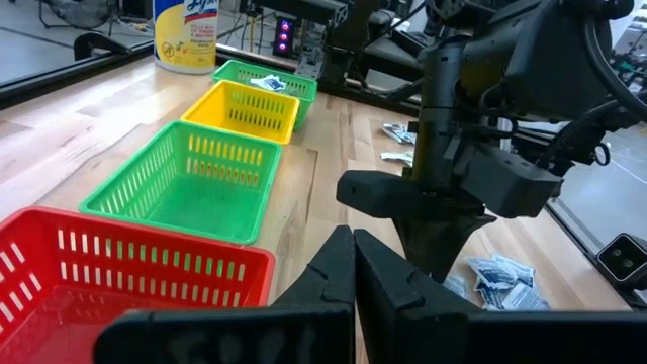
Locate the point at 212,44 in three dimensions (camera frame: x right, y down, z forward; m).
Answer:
(-0.221, -0.273, 0.634)

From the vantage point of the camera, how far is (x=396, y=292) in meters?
0.065

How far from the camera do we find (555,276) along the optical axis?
40.2 cm

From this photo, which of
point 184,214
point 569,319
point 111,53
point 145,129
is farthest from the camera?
point 111,53

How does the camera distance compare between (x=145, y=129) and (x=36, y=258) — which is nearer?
(x=36, y=258)

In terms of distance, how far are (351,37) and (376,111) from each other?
0.160 m

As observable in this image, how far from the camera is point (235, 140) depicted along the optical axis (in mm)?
354

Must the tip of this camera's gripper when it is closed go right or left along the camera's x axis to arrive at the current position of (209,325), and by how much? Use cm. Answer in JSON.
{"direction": "left", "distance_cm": 2.3}

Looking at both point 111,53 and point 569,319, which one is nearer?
point 569,319

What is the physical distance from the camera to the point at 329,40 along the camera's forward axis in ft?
2.191

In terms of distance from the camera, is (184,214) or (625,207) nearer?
(184,214)

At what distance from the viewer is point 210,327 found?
0.036 metres

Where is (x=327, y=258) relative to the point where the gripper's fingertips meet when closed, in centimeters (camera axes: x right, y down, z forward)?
(-1.0, -0.1, -2.9)

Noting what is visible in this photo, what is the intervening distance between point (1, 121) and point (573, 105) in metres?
0.559

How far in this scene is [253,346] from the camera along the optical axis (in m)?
0.036

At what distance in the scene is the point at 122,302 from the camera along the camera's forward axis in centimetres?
23.2

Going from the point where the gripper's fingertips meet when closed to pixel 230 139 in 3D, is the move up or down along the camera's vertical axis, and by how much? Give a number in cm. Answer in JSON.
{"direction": "up", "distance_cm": 6.9}

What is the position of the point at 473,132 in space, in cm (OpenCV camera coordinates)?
(10.8, -3.8, 24.0)

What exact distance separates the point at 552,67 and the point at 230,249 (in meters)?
0.216

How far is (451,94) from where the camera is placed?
24.1 centimetres

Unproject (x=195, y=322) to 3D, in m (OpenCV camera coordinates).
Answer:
(-0.014, 0.015, 0.035)

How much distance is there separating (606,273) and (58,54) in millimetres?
3355

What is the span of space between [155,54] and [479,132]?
2.041 feet

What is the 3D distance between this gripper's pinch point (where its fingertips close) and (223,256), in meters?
0.136

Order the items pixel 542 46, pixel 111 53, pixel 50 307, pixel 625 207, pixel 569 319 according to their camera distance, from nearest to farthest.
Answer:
pixel 569 319
pixel 542 46
pixel 50 307
pixel 111 53
pixel 625 207

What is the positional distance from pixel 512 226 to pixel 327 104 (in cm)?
39.9

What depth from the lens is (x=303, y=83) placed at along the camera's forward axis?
585 millimetres
